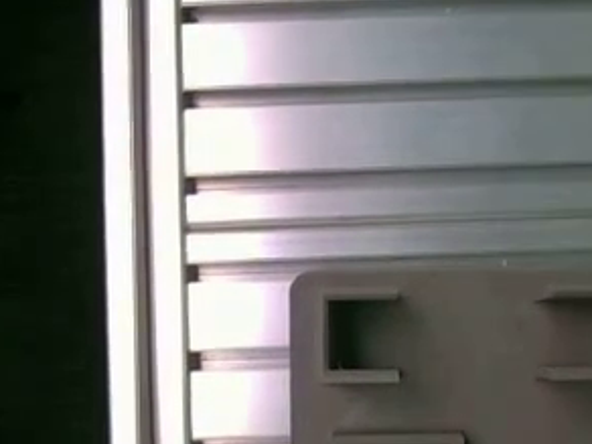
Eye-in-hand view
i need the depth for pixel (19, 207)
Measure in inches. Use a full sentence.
From the lens, pixel (19, 207) is about 50.9 inches away.

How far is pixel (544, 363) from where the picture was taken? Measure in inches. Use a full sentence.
Measured from the camera, pixel (544, 363) is 13.5 inches away.

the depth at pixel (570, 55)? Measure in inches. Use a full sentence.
The depth of pixel (570, 55) is 14.5 inches.

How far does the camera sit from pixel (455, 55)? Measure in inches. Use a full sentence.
In camera coordinates, pixel (455, 55) has a depth of 14.7 inches.

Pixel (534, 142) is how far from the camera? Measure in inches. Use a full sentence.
The camera sees pixel (534, 142) at a depth of 14.3 inches.

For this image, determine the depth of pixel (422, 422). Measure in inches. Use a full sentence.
From the look of it, pixel (422, 422) is 13.6 inches from the camera.

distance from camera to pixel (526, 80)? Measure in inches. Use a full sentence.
Relative to the camera, pixel (526, 80) sits at a depth of 14.5 inches.

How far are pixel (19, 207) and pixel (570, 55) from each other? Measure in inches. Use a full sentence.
Between pixel (19, 207) and pixel (570, 55), the distance is 42.4 inches.

